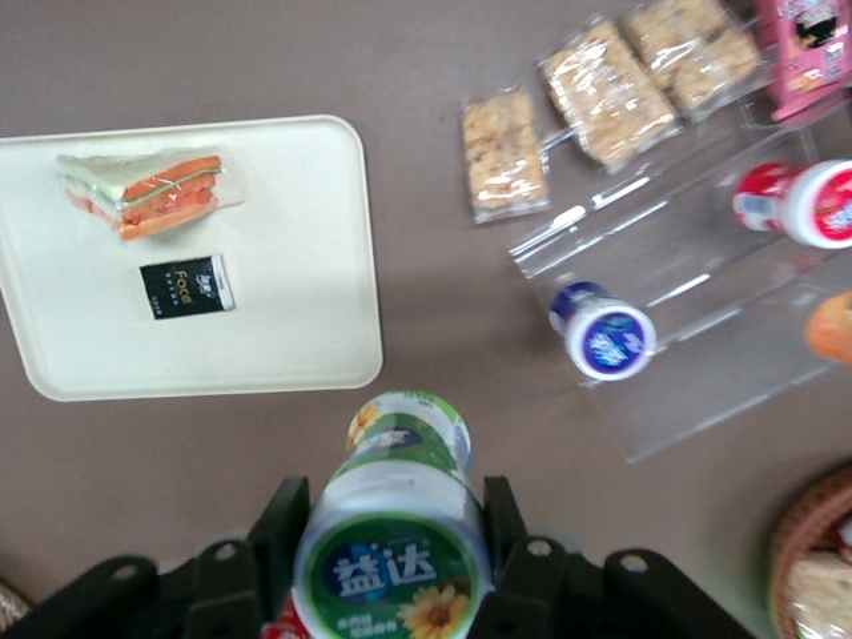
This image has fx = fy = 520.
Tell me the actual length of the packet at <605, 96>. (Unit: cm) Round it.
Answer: 11
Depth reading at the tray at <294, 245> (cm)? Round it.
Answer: 50
